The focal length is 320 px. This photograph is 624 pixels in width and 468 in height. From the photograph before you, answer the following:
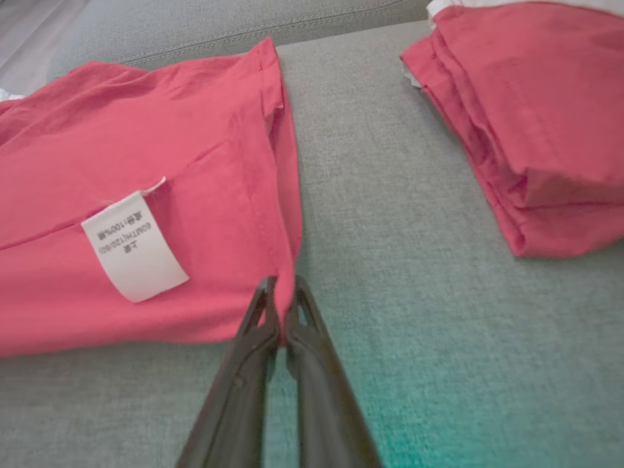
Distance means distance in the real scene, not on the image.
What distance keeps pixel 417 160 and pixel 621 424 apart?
0.126 m

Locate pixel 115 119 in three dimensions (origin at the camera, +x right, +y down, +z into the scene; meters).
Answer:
(-0.133, -0.078, 0.208)

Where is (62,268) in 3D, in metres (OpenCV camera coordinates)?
(-0.103, 0.014, 0.120)

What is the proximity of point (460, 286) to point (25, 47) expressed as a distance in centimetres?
223.2

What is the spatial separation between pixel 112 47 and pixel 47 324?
436mm

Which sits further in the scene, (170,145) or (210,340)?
(170,145)

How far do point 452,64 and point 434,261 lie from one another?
10.0cm

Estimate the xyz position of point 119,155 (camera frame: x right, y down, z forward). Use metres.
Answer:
(-0.114, -0.047, 0.181)

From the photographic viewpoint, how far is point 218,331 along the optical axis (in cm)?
10.9

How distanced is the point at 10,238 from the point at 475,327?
0.216m

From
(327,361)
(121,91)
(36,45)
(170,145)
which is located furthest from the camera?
(36,45)

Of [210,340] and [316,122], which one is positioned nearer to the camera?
[210,340]

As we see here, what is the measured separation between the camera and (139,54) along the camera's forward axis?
15.67 inches

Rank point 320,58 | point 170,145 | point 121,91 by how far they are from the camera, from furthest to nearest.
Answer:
point 320,58 → point 121,91 → point 170,145

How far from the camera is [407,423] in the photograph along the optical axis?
10.1 cm

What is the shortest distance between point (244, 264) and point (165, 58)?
39.5 centimetres

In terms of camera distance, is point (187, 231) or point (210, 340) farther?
point (187, 231)

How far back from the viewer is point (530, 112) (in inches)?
5.49

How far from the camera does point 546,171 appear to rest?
11.9 cm

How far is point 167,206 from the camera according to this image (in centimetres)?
15.0

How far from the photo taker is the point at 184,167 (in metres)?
0.168

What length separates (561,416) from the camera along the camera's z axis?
0.101 metres

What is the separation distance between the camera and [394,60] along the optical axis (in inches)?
9.35
